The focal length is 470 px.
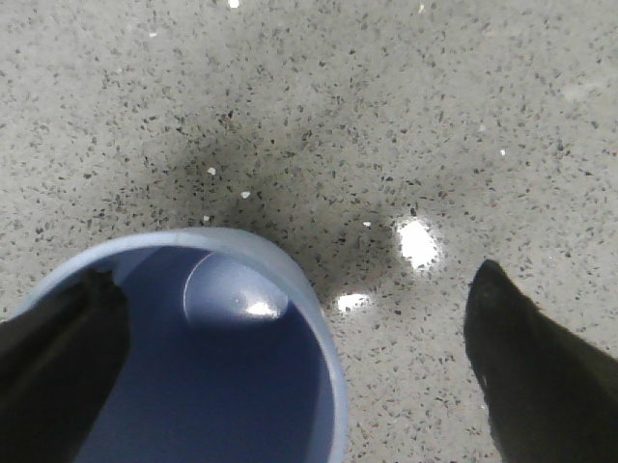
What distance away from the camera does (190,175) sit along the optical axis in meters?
0.21

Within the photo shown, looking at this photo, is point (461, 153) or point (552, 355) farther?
point (461, 153)

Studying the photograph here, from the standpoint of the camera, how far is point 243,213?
8.18 inches

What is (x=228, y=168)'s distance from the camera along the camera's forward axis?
207 mm

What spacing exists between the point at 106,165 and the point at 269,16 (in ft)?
0.32

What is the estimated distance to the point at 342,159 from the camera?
206mm

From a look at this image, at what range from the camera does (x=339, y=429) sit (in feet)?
0.34

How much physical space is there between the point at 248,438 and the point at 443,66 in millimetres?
163

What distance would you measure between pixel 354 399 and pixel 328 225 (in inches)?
3.07

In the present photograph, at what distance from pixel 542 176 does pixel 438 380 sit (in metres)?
0.10

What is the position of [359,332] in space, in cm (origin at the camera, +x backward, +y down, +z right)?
(-20.8, 5.4, 2.2)

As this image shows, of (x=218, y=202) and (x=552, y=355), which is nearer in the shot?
(x=552, y=355)

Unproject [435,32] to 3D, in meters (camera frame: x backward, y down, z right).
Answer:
(-0.204, -0.076, 0.054)

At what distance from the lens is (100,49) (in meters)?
0.21

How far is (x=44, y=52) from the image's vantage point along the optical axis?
0.680 feet

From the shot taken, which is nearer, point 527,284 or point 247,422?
point 247,422

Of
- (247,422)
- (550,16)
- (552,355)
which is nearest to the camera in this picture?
(552,355)

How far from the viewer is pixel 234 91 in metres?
0.21

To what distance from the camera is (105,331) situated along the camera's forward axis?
9.3cm

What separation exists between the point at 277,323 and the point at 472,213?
9.7 centimetres

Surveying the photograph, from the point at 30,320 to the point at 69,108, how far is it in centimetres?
15.6

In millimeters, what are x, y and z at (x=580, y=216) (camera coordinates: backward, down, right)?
(-204, 3, 116)

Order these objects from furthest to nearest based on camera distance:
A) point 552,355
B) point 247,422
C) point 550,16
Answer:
point 550,16, point 247,422, point 552,355
